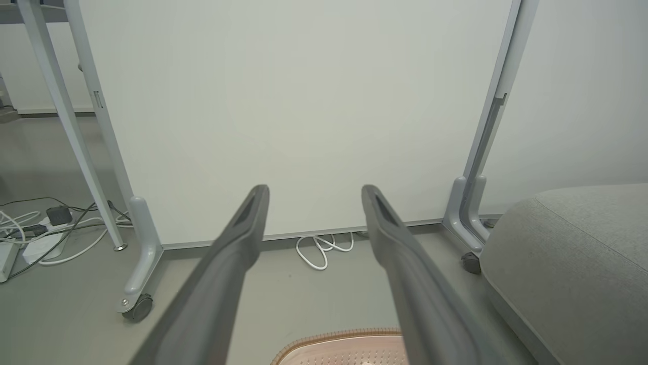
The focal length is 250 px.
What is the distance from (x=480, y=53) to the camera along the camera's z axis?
2.041 feet

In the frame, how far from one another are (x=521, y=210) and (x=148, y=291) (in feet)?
3.124

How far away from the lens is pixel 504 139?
752 mm

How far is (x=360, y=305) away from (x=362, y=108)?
0.516 m

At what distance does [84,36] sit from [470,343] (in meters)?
0.732

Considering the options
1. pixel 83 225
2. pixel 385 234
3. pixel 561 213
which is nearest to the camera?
pixel 385 234

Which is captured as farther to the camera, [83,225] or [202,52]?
[83,225]

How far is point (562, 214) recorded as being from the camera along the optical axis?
447mm

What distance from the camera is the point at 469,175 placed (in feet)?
2.600

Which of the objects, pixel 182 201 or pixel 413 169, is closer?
pixel 182 201

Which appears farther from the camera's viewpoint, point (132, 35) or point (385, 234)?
point (132, 35)

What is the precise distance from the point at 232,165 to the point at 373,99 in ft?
1.320

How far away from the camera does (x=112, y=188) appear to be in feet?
3.756

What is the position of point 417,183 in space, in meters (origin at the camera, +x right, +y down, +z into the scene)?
(0.295, 0.029, 0.769)

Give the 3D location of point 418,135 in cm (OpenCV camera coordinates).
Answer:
(27.2, -10.9, 69.7)

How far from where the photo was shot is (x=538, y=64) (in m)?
0.657

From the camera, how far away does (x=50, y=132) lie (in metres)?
1.802

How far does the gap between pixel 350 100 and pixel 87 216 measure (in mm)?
1102

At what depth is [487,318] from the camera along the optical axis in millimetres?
604

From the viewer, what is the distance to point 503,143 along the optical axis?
29.81 inches

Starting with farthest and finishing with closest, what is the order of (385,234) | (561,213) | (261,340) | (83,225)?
(83,225) → (261,340) → (561,213) → (385,234)

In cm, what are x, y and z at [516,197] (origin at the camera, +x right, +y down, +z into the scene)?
(70.1, 8.7, 87.4)

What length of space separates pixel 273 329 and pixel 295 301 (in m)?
0.090
